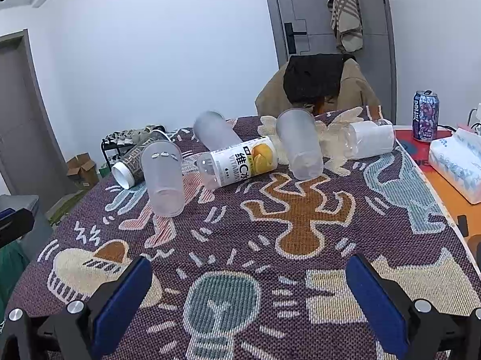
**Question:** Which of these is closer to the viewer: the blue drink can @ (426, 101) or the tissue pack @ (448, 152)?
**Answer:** the tissue pack

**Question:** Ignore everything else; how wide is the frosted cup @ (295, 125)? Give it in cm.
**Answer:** 6.4 centimetres

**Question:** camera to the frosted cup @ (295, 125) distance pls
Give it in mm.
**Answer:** 451 millimetres

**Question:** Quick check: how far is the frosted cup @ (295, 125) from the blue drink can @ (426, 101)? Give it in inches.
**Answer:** 12.2 inches

